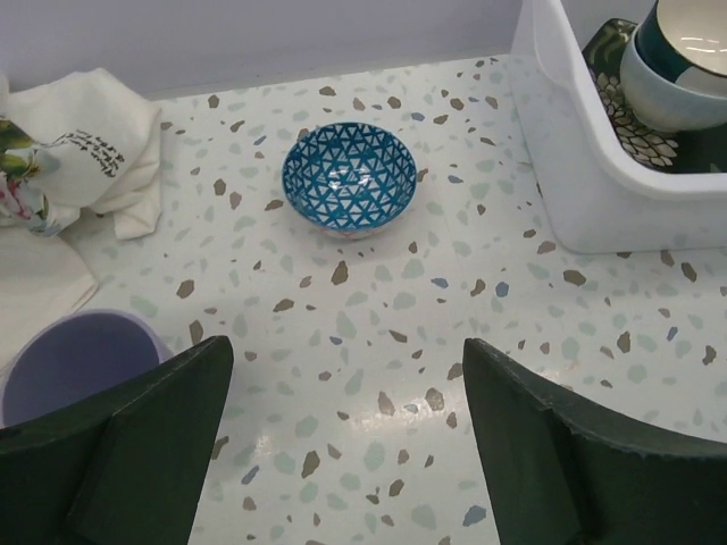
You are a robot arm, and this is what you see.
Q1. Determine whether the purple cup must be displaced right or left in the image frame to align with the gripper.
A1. Right

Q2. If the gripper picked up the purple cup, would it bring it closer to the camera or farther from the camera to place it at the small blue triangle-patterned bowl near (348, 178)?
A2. Farther

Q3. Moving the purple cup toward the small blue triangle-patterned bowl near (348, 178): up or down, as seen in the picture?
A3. Up

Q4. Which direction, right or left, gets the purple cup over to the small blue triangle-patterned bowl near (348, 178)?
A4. Right

